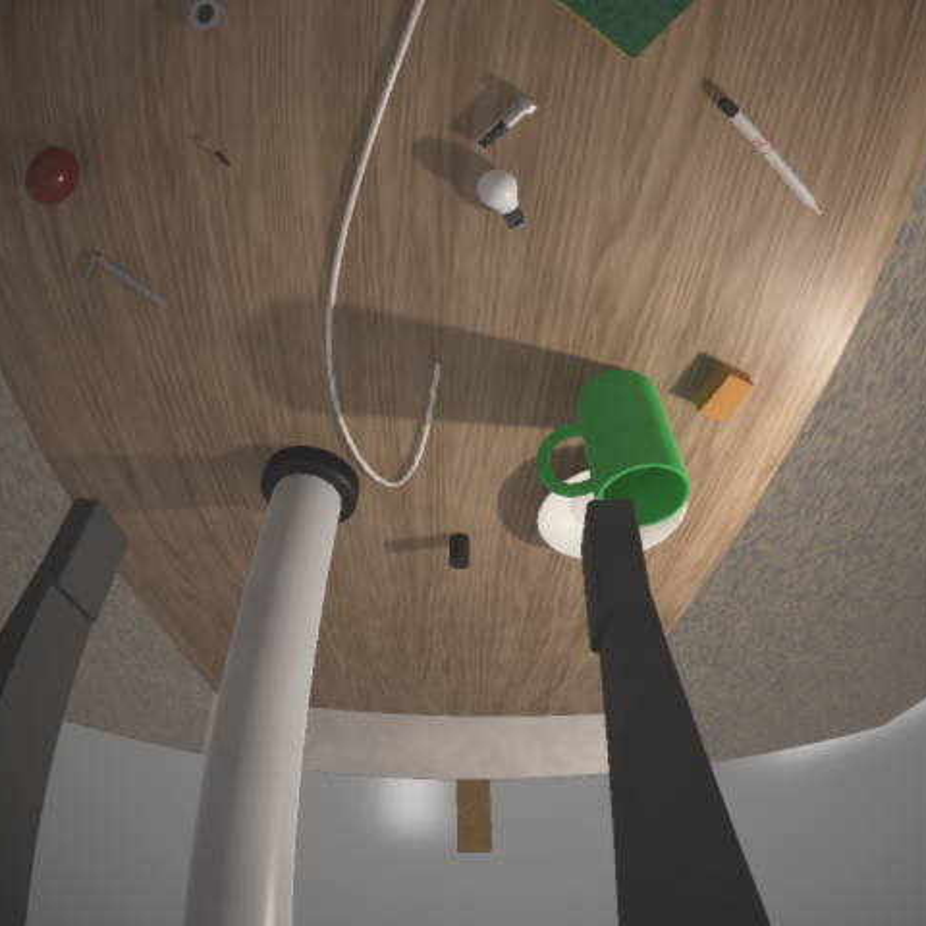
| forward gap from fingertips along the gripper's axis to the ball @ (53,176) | 220 mm |
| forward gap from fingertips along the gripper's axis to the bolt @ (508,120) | 255 mm |
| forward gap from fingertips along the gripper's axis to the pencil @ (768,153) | 262 mm |
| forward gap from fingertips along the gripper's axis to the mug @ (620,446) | 189 mm |
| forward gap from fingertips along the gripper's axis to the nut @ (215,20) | 249 mm |
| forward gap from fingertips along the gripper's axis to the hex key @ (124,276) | 249 mm |
